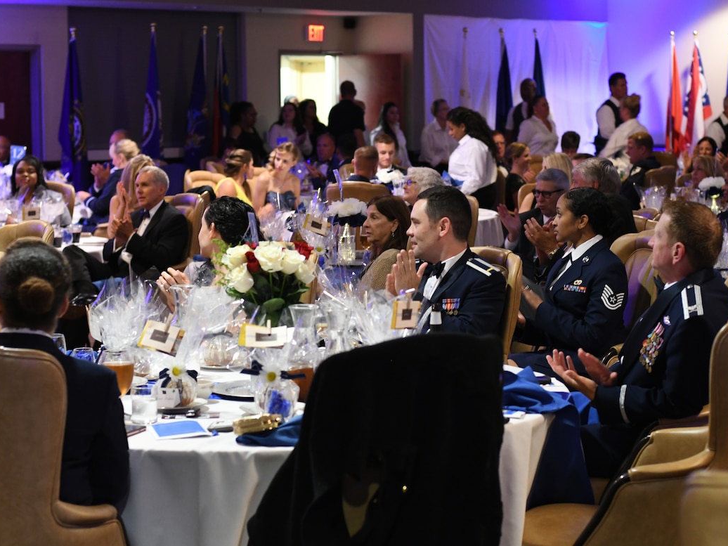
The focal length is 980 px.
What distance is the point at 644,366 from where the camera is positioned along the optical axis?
10.2 ft

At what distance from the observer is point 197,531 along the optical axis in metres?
2.48

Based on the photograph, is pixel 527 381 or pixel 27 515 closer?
pixel 27 515

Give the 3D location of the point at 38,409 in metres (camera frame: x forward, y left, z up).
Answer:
(2.15, 0.72, -0.30)

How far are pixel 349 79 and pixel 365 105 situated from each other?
0.53m

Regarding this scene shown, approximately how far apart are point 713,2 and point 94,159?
8.96 meters

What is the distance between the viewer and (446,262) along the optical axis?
3784mm

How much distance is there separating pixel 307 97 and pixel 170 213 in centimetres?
861

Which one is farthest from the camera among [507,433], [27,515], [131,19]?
[131,19]

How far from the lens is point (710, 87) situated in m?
14.3

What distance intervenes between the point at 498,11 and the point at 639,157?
235 inches

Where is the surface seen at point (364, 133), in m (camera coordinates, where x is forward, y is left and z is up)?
(13.94, 0.00, 1.99)

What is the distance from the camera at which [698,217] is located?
3127 millimetres

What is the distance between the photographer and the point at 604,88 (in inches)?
631

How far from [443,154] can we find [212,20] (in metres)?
3.66

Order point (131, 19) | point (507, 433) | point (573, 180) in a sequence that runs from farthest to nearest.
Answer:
point (131, 19) > point (573, 180) > point (507, 433)

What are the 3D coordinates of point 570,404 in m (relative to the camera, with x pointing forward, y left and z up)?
(2.85, -0.60, -0.38)

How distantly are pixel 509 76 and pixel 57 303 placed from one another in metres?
12.9

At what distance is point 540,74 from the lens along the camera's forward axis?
14.6m

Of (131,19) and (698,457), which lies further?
(131,19)

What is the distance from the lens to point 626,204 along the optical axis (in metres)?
5.35

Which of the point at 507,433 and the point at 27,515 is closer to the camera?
the point at 27,515

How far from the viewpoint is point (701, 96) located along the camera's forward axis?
14089mm
